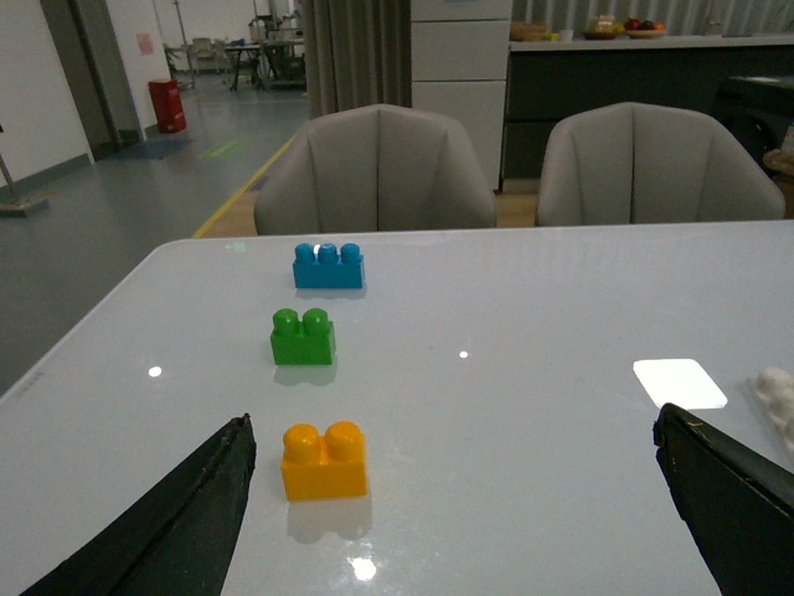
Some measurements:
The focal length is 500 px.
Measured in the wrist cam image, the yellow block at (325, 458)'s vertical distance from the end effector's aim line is 9 inches down.
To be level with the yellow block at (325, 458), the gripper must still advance 7 inches.
